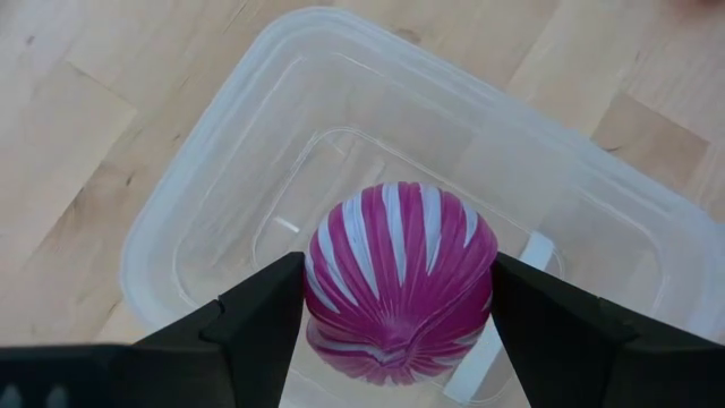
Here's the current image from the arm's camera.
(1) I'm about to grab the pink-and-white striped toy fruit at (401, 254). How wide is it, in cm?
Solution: 4.8
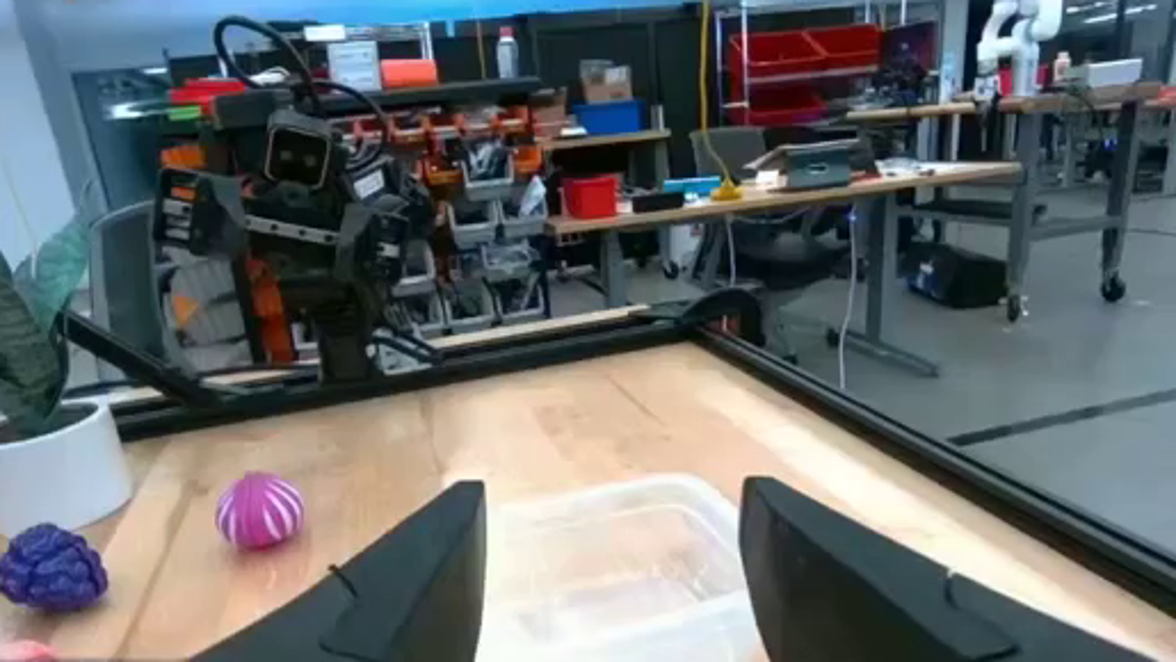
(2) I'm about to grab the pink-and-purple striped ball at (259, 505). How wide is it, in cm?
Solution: 5.3
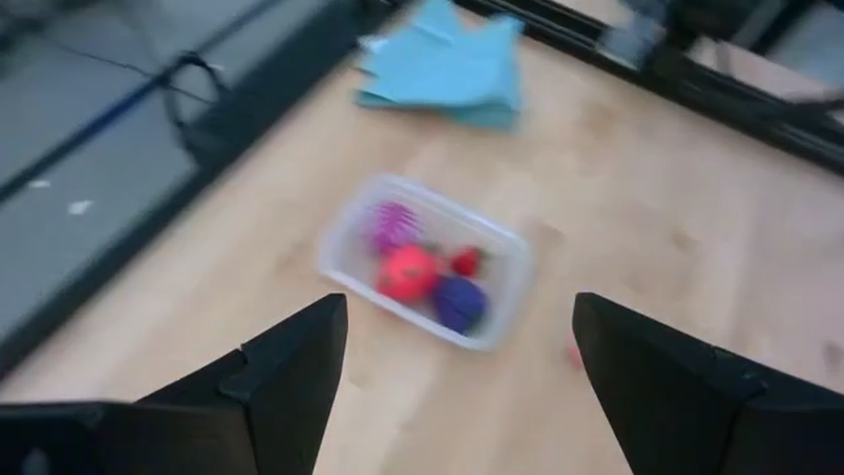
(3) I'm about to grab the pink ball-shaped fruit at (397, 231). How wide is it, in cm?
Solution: 4.9
